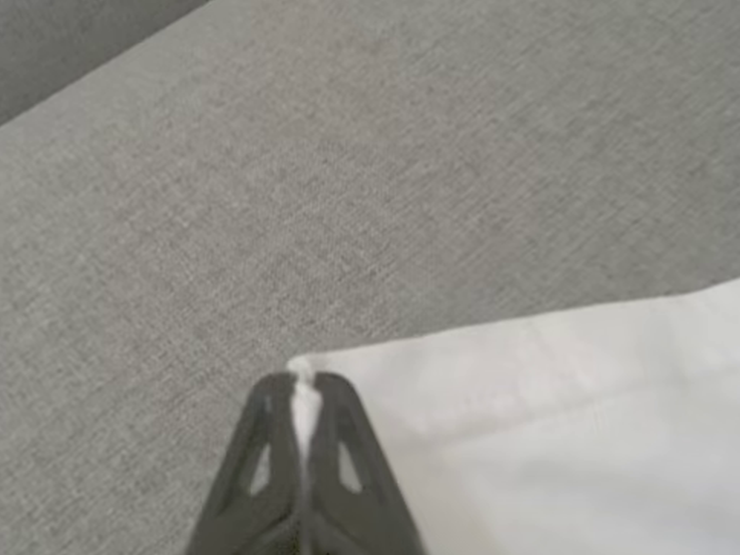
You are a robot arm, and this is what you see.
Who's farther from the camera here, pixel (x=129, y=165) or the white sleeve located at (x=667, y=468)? Pixel (x=129, y=165).
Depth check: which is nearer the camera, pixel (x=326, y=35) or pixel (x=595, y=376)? Pixel (x=595, y=376).
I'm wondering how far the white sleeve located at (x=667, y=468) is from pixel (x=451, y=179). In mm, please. 77 mm.
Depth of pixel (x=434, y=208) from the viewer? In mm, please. 168 mm.
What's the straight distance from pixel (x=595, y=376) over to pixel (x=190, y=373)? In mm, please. 77 mm.
